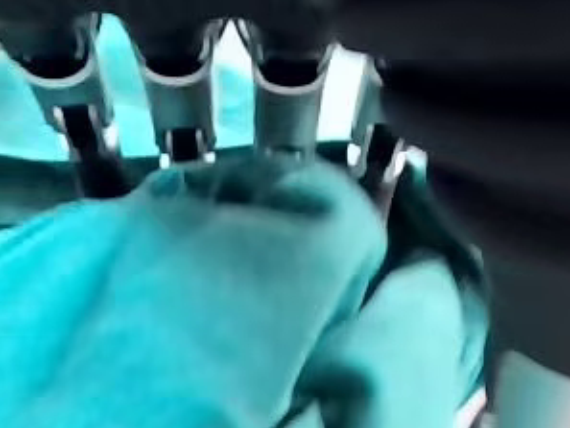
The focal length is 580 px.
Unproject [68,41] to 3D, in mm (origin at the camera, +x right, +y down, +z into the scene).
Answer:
(-36, -28, 95)

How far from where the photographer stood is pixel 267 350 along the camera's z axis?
0.080m

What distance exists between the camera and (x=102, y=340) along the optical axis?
0.251ft

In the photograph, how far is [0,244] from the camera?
0.083 m

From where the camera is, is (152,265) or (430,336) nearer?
(152,265)

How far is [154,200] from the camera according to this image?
91 mm

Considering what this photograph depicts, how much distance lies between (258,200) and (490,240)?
42mm

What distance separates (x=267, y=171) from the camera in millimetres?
102

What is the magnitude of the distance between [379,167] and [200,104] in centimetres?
3.8

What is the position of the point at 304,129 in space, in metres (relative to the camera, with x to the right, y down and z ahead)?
(0.003, -0.016, 0.113)

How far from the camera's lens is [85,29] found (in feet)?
0.315

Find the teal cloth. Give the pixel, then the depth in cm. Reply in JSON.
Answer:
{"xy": [87, 419], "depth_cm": 7.2}

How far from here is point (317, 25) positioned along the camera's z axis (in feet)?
0.270

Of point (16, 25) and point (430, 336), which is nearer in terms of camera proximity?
point (16, 25)

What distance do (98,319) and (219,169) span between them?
0.037 meters

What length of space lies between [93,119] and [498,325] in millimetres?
87

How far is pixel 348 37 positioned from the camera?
6.3 cm

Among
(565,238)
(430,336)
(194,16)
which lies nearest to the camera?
(565,238)
